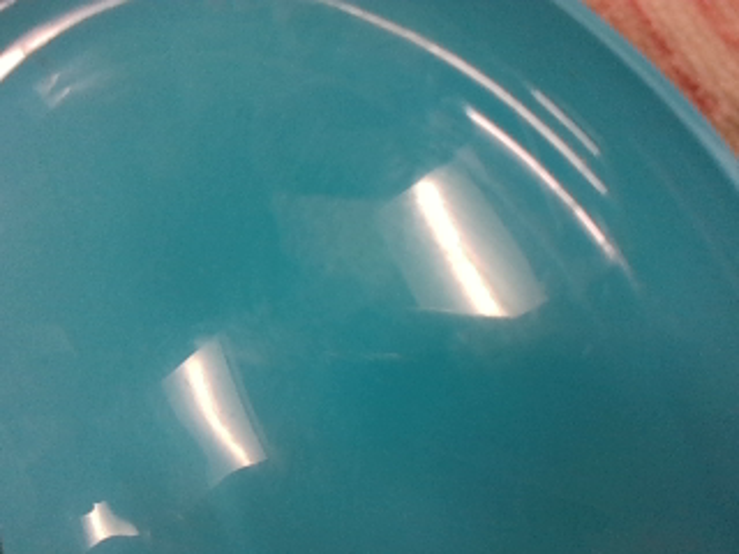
Is the point at [714, 24] less than 130 millimetres from the camera? Return JSON. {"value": true}
How far does the camera sit from the point at [657, 51]? [millimetres] Return JSON. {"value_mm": 77}
Give me the depth of the point at [684, 65]. [millimetres] Return JSON. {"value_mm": 75}
From the point at [657, 51], how far is the point at [714, 24]? [millimetres] Return JSON. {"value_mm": 6}
